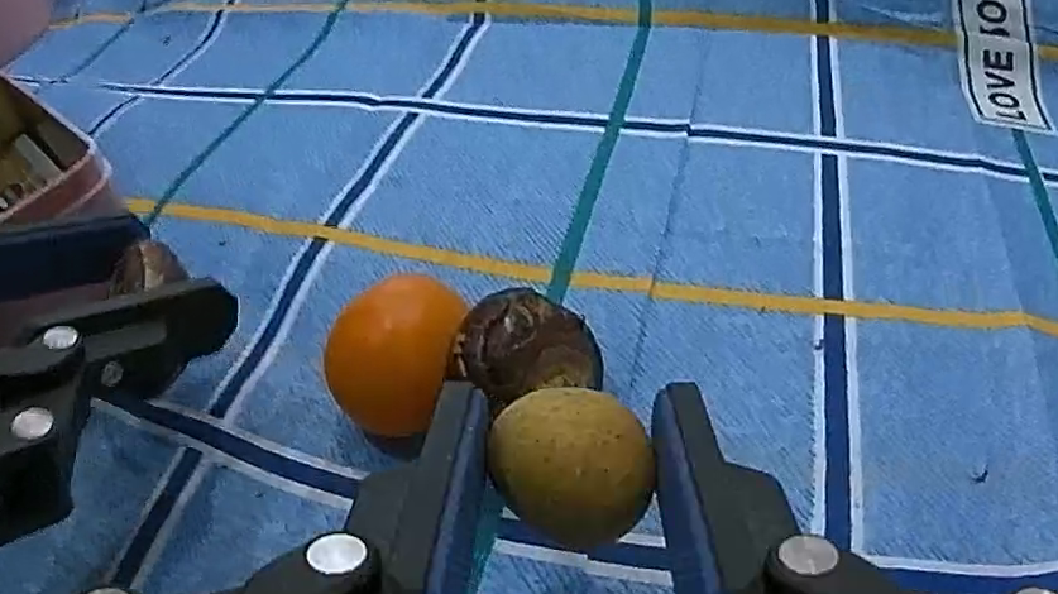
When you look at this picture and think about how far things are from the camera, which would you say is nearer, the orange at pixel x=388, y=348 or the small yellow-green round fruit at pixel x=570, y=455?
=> small yellow-green round fruit
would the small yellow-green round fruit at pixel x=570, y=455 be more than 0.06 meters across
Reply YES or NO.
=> NO
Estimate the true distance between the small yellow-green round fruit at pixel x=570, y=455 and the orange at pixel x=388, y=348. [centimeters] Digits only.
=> 7.0
